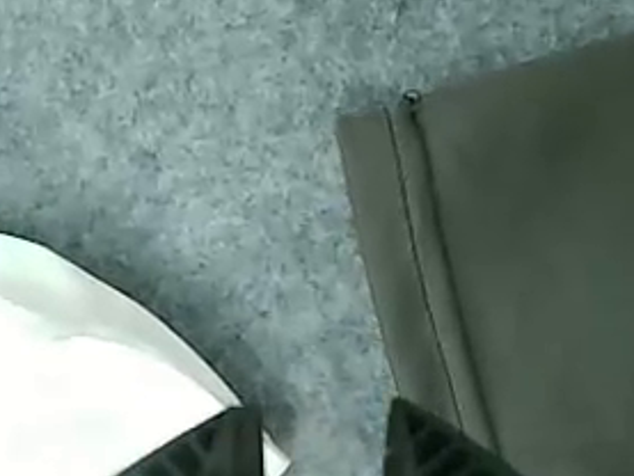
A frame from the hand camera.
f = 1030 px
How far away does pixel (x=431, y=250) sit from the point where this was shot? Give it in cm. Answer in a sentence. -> Looking through the camera, pixel (x=431, y=250) is about 24.5 cm away.
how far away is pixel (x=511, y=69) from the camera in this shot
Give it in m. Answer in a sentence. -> In camera coordinates, pixel (x=511, y=69) has a depth of 0.239 m.
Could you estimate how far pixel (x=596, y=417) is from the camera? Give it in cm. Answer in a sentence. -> Along the camera's viewing axis, pixel (x=596, y=417) is 24.4 cm out.
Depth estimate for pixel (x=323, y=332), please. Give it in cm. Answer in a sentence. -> Pixel (x=323, y=332) lies at roughly 25.1 cm from the camera.
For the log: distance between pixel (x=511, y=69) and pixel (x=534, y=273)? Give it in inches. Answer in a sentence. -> Between pixel (x=511, y=69) and pixel (x=534, y=273), the distance is 1.9 in.
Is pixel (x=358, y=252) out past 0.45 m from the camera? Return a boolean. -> false
